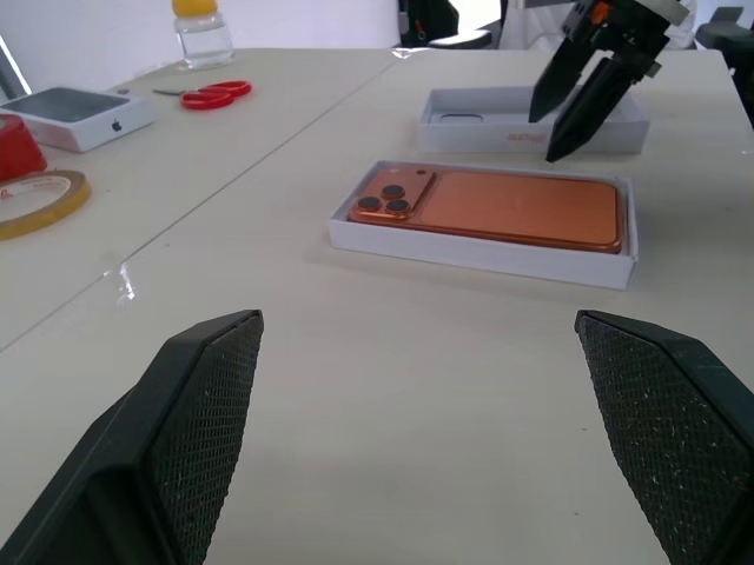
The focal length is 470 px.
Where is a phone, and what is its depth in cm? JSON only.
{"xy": [501, 206], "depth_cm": 28.4}
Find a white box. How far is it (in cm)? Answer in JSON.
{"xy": [595, 270], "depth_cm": 24.3}
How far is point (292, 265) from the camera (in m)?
0.291
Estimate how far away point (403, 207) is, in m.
0.285
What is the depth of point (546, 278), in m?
0.257
